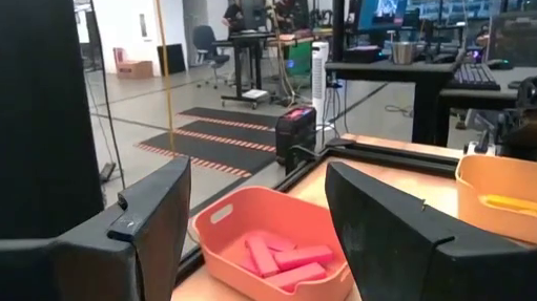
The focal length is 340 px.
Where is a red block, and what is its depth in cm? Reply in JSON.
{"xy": [292, 259], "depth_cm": 44.7}
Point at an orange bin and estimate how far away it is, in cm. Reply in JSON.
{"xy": [255, 209], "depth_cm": 54.1}
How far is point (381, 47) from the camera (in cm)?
139.8
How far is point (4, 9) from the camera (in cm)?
114.5
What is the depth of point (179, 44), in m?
6.242
